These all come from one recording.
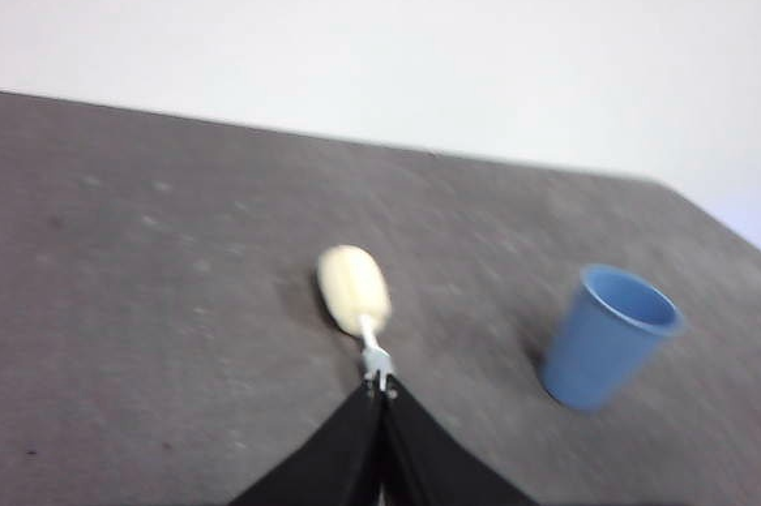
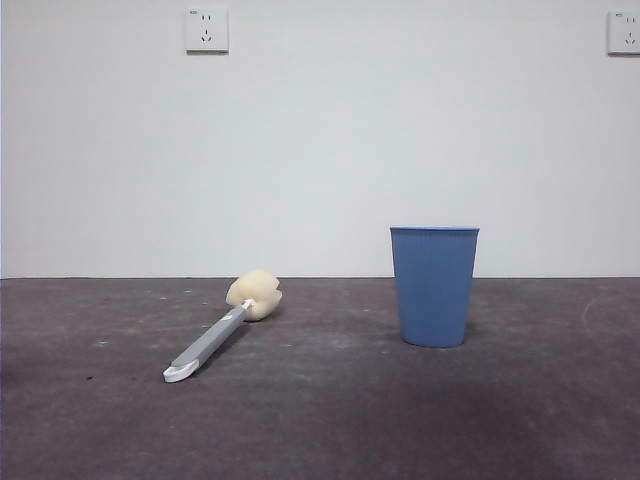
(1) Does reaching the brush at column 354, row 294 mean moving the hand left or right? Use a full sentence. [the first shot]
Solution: To center on the brush at column 354, row 294, the arm must translate left.
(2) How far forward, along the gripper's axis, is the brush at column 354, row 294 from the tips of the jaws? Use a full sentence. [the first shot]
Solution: Depth-wise, along the approach, the brush at column 354, row 294 lies in front of the fingers by 32.8 cm.
